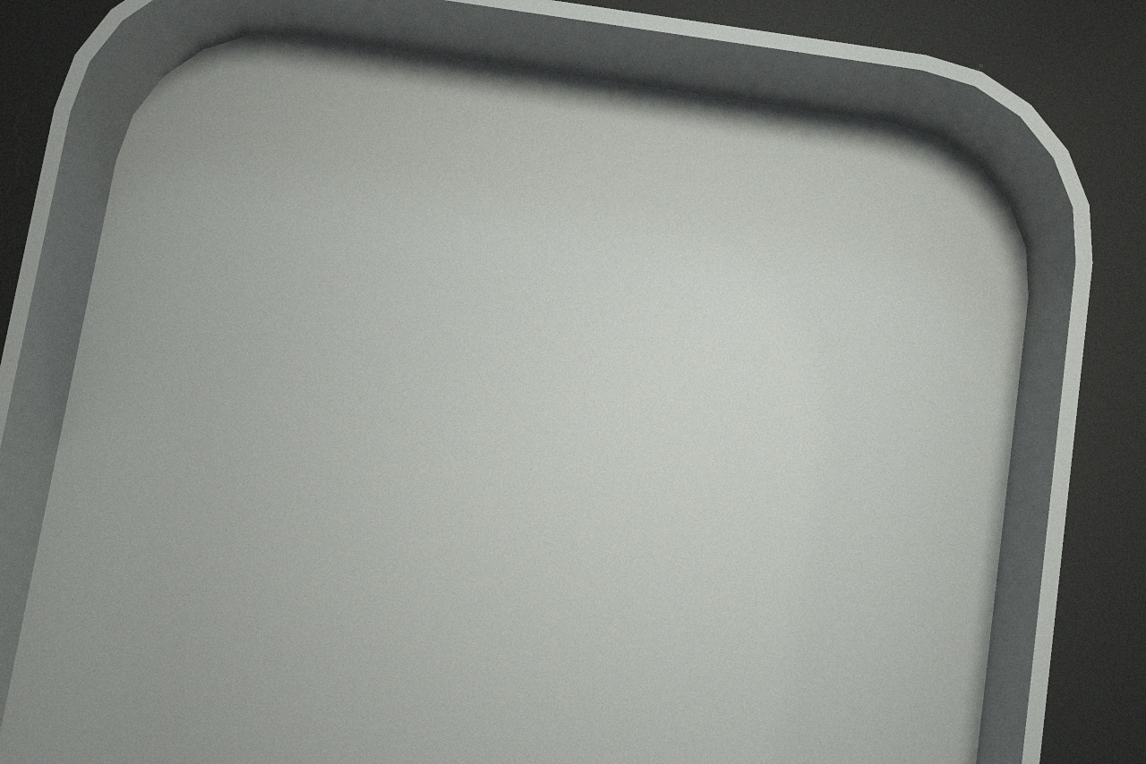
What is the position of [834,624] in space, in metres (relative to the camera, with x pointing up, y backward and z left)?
(-0.048, -0.320, -0.052)

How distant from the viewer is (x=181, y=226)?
0.332m

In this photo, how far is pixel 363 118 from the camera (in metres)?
0.336

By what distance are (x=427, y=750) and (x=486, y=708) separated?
14 mm

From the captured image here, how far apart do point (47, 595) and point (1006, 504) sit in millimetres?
190

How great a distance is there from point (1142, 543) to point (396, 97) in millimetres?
176

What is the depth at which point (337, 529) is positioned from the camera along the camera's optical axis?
1.059 ft

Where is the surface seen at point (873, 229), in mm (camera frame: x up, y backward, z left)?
(31, -333, -61)

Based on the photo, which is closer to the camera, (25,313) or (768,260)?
(25,313)

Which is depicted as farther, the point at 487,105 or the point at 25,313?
the point at 487,105

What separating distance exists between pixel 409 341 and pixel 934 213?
0.110 m

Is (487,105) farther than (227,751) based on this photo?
Yes

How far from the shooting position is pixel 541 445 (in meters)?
0.326

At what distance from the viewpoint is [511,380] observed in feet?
1.075

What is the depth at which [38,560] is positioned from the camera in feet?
1.055

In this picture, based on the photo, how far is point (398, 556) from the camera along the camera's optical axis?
1.056 ft

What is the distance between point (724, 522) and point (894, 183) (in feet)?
0.257

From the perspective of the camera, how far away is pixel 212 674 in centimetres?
31.8

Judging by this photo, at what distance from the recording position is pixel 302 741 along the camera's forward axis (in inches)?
12.46

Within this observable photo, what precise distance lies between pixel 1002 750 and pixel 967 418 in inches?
2.61

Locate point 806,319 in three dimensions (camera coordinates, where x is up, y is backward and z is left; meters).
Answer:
(0.013, -0.330, -0.047)
